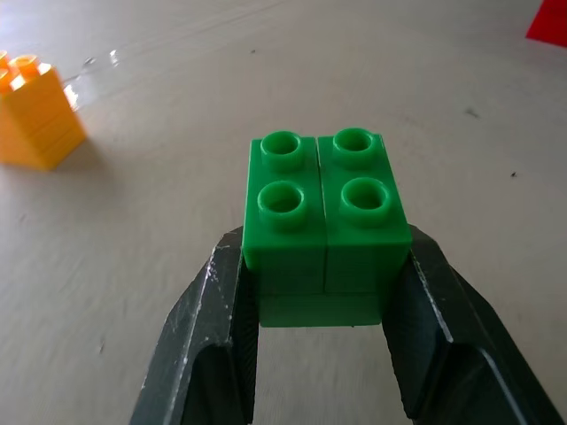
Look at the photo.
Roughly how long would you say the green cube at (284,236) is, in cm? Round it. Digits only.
4
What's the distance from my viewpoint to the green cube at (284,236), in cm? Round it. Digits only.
7
